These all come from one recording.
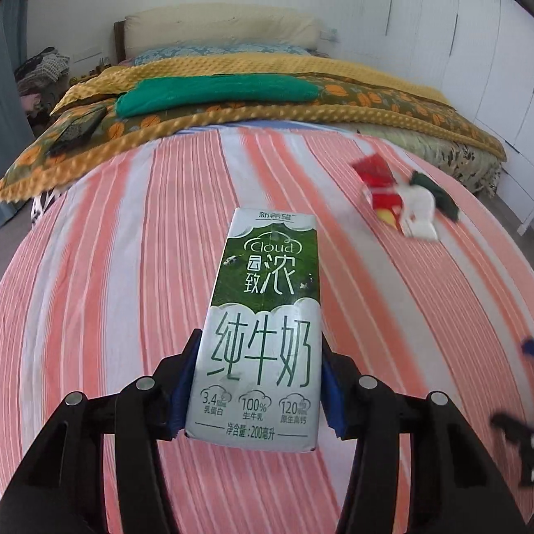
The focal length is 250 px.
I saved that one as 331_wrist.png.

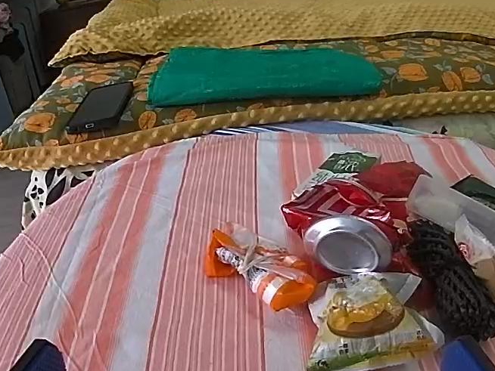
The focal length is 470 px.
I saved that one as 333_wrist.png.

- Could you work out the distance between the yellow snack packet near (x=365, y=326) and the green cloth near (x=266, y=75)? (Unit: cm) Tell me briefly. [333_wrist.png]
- Looks like 44.0 centimeters.
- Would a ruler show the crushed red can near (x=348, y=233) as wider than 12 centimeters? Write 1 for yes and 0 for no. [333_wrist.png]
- 0
